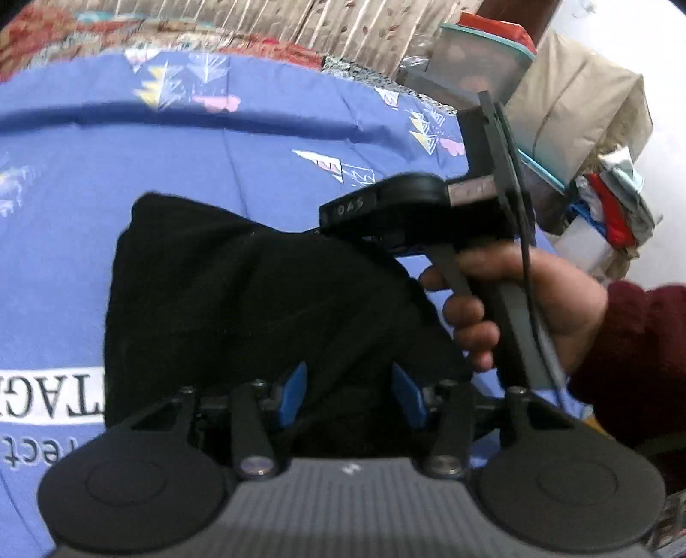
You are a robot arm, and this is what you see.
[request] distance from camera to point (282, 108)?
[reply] 482 mm
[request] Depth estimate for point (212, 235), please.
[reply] 164 mm
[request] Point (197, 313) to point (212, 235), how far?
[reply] 47 mm
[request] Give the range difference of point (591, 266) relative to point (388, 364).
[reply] 521 mm
